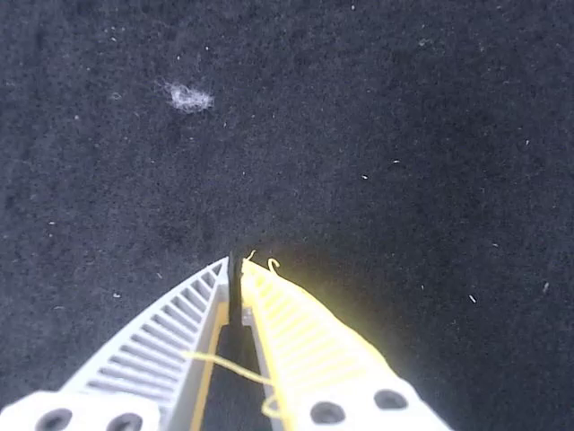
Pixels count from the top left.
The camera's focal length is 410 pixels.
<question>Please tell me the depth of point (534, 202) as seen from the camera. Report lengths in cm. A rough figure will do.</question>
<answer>15 cm.</answer>
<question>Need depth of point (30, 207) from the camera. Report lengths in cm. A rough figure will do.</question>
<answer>13 cm.</answer>
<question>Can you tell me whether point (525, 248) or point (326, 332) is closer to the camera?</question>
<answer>Point (326, 332).</answer>
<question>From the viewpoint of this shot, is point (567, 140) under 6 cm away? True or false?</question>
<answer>False.</answer>
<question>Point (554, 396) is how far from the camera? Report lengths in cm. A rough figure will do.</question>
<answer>14 cm.</answer>
